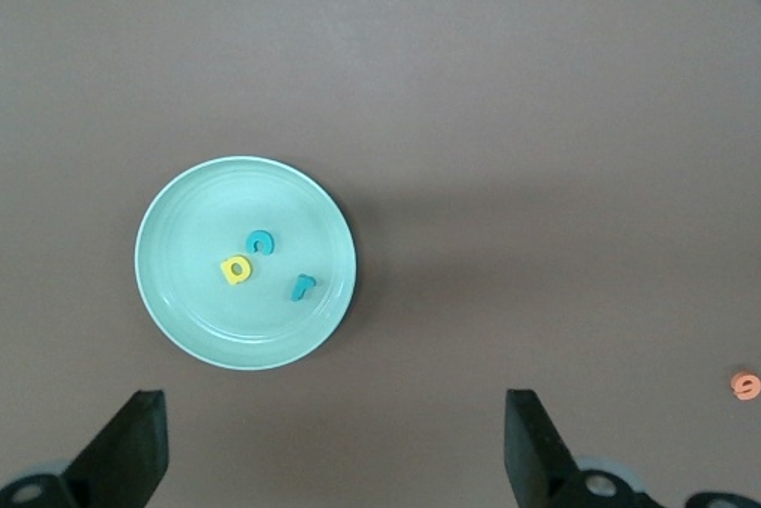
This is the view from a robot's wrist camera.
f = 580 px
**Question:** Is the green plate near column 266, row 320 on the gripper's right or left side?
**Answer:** left

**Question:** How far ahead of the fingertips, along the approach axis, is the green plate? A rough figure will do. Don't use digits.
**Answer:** thirty-seven centimetres

